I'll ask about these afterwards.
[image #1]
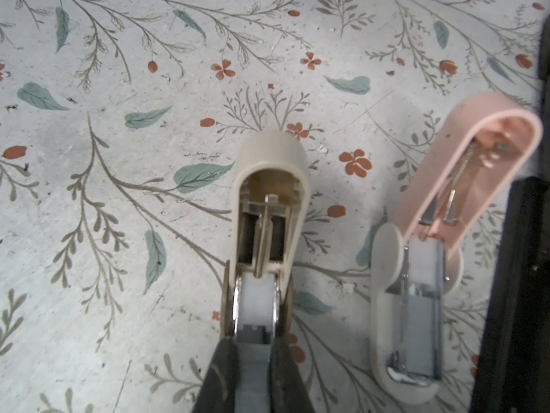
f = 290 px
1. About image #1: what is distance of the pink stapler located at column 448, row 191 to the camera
The distance from the camera to the pink stapler located at column 448, row 191 is 11.7 cm.
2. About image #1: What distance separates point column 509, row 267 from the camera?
Along the camera's viewing axis, point column 509, row 267 is 14.8 cm out.
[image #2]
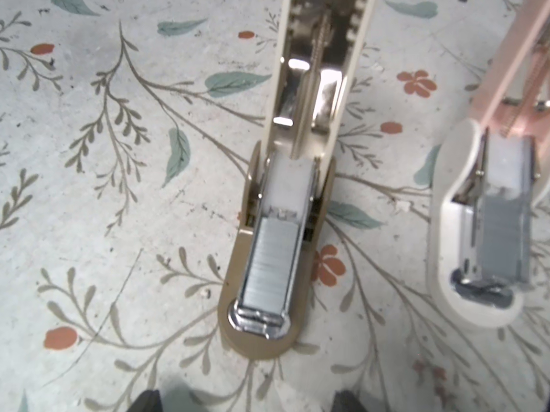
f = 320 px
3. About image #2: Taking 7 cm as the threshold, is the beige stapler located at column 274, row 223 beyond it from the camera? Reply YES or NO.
YES
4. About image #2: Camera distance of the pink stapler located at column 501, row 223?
From where the picture was taken, the pink stapler located at column 501, row 223 is about 11.0 cm away.
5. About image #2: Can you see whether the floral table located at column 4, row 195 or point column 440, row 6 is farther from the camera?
Checking the floral table located at column 4, row 195 against point column 440, row 6, the farther from the camera turns out to be point column 440, row 6.
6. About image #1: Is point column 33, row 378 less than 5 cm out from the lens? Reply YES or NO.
NO
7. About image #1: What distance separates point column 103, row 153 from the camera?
Point column 103, row 153 has a depth from the camera of 14.5 cm.
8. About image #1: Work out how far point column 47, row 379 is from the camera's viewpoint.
From where the picture was taken, point column 47, row 379 is about 11.5 cm away.
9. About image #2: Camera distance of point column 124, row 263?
The estimated depth of point column 124, row 263 from the camera is 11.1 cm.
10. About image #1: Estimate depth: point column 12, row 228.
The estimated depth of point column 12, row 228 from the camera is 12.9 cm.
